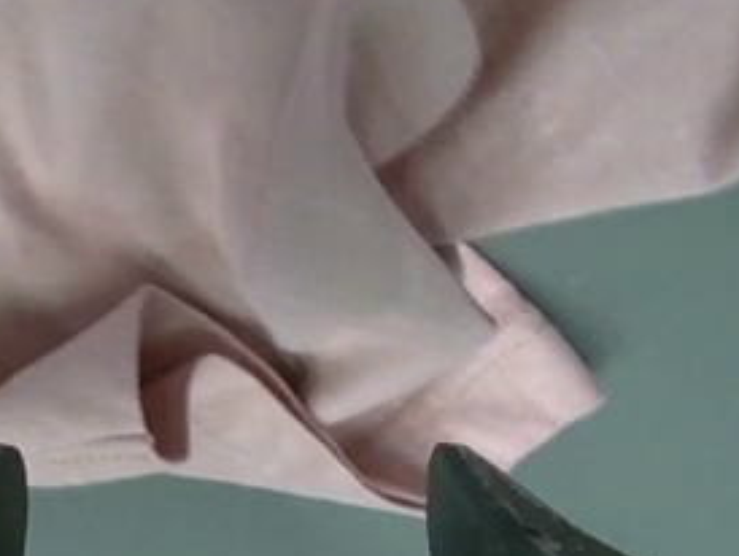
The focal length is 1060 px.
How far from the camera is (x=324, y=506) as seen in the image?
0.828 feet

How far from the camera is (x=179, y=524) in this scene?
25.7 cm

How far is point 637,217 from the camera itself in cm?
21.5

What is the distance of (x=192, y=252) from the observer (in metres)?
0.189

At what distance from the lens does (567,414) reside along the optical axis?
230 millimetres

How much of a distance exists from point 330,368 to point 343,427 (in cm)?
2.2

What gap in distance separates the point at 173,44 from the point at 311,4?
2.5cm

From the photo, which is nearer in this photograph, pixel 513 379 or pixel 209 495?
pixel 513 379

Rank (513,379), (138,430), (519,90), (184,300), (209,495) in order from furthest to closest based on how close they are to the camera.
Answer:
(209,495)
(513,379)
(184,300)
(138,430)
(519,90)

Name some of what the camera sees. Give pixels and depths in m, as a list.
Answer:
- rumpled pink cloth (63, 152): 0.184 m

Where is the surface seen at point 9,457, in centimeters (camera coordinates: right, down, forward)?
(-4.6, 2.3, 13.2)

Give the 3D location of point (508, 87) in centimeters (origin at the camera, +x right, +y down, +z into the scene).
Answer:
(2.0, -2.8, 16.2)

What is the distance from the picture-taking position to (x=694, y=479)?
0.800 feet

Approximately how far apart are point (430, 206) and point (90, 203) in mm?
60

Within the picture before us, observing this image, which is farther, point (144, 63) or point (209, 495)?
point (209, 495)

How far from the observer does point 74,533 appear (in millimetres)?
260

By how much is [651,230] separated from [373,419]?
6.8 cm

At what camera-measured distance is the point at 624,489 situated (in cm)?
24.6
